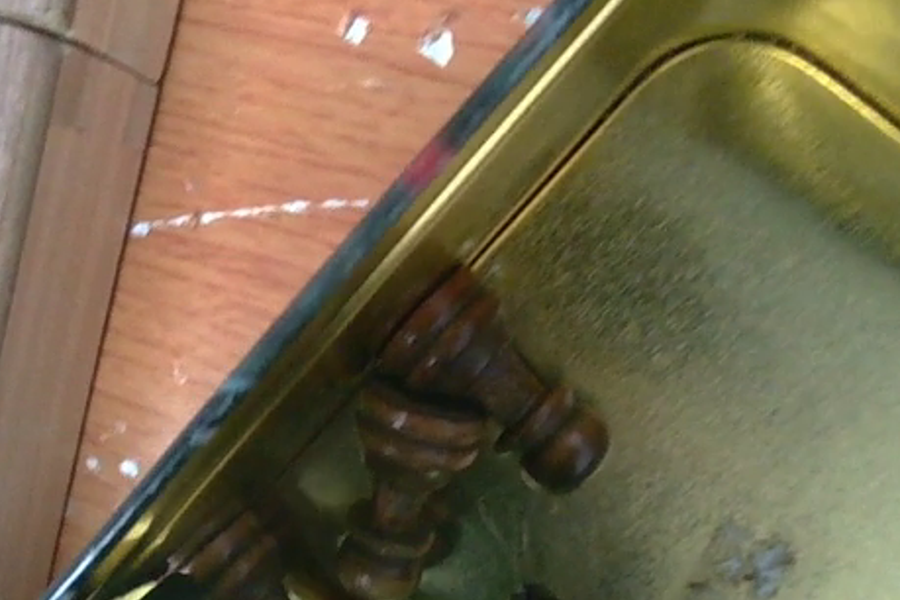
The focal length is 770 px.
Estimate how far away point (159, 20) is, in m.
0.109
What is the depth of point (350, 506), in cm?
10.1
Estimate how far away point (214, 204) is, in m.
0.113
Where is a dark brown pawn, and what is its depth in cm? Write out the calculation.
Pixel: (455, 351)
Edges: (415, 310), (584, 479)
Apparent span = sqrt((584 - 415)^2 + (479 - 310)^2) = 239 px
Actual span ≈ 2.8 cm
Depth = focal length * actual span / apparent span = 770 * 2.8 / 239 = 9.0 cm
